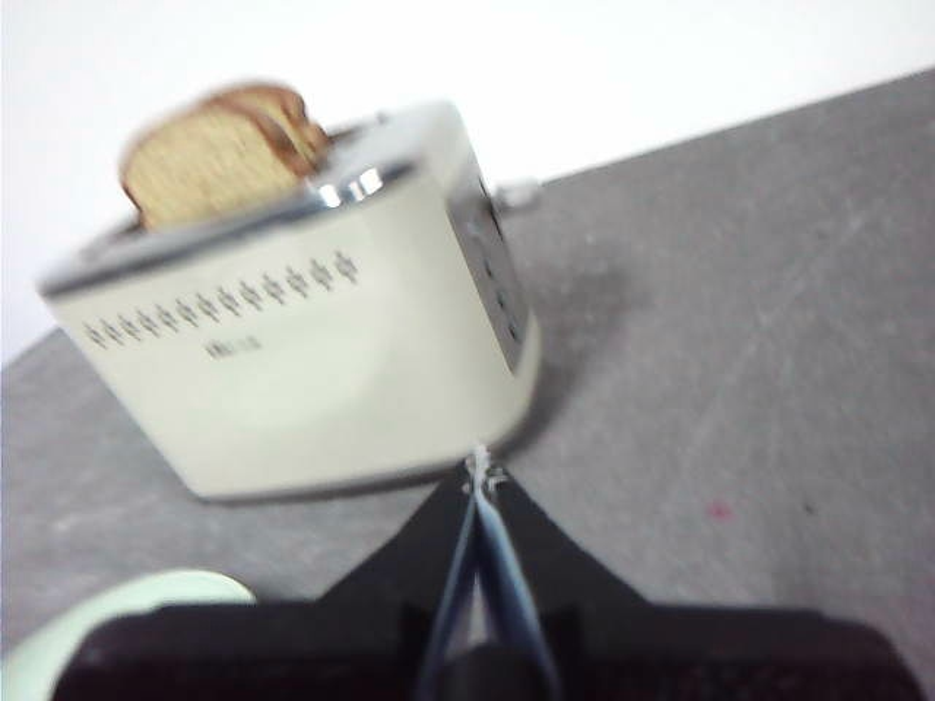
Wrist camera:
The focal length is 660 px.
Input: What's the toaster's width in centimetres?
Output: 16.6
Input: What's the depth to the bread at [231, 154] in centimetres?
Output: 35.5
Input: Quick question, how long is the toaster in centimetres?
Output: 24.7
